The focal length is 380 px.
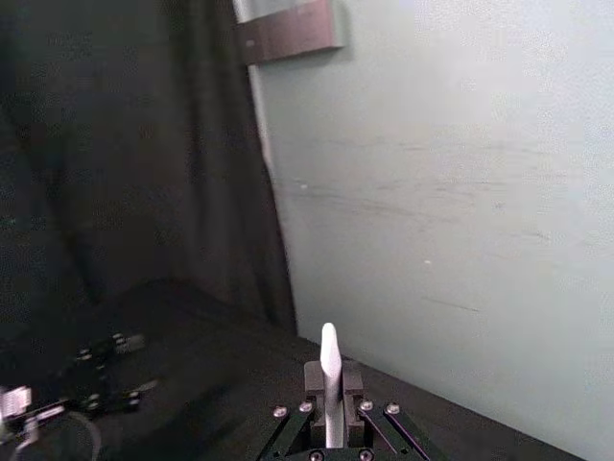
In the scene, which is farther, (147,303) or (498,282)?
(147,303)

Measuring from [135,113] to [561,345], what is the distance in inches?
39.01

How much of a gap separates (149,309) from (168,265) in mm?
182

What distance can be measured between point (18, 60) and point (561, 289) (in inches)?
42.36

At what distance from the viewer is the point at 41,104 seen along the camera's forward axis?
0.738m

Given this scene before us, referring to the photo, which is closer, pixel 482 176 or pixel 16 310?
pixel 482 176

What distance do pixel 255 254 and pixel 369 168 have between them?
42.1 cm

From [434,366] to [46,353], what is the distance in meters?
0.840

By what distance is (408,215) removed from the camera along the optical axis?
0.800 metres

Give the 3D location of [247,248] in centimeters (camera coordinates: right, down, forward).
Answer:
(-16.6, 4.8, 106.0)

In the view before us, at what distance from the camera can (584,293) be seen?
638 mm

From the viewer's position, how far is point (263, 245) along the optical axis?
3.435ft

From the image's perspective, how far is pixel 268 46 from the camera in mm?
831

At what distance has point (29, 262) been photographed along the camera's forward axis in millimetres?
788

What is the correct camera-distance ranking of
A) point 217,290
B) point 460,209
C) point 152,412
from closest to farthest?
point 152,412 < point 460,209 < point 217,290

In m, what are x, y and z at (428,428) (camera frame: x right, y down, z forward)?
(0.153, 0.247, 0.469)

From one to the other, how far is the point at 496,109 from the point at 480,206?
6.90 inches

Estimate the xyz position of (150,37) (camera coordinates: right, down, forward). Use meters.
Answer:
(-0.341, -0.421, 0.817)

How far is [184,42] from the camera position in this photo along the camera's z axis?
85.5cm

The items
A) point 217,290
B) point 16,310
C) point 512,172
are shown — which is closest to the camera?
point 512,172

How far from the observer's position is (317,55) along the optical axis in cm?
80.3

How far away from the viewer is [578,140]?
57.0 cm

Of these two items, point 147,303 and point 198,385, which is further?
point 147,303
